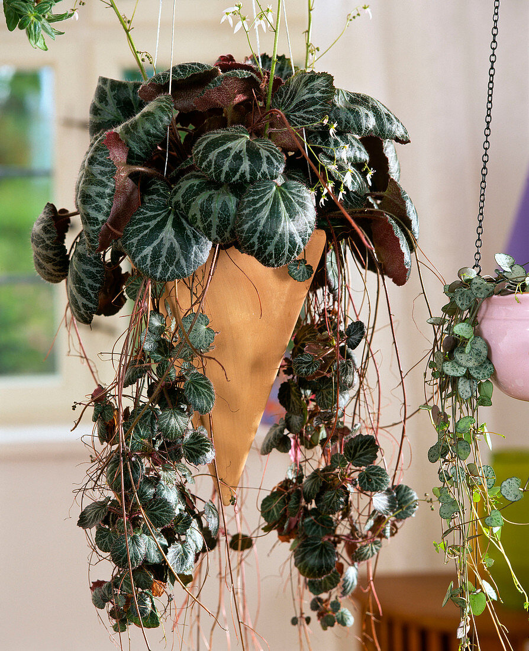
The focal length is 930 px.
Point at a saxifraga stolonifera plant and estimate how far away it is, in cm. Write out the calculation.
Location: (168, 230)
Edge pixels: (196, 598), (235, 63)
Span in pixels = sqrt((235 - 196)**2 + (598 - 63)**2) = 536 px
Physical span ~ 44.1 cm
Distance = focal length * physical span / span in pixels = 930 * 44.1 / 536 = 76.5 cm
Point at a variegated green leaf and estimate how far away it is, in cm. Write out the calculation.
Location: (96, 191)
Edge pixels: (91, 250), (100, 135)
Span in pixels = sqrt((100 - 91)**2 + (250 - 135)**2) = 115 px
Physical span ~ 8.7 cm
Distance = focal length * physical span / span in pixels = 930 * 8.7 / 115 = 70.4 cm
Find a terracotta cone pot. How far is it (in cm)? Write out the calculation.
Location: (245, 345)
Edge pixels: (223, 502), (255, 260)
Span in pixels = sqrt((255 - 223)**2 + (502 - 260)**2) = 244 px
Physical span ~ 20.4 cm
Distance = focal length * physical span / span in pixels = 930 * 20.4 / 244 = 77.8 cm
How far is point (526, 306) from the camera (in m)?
0.704
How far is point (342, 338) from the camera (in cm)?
83.3
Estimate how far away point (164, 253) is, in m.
0.706
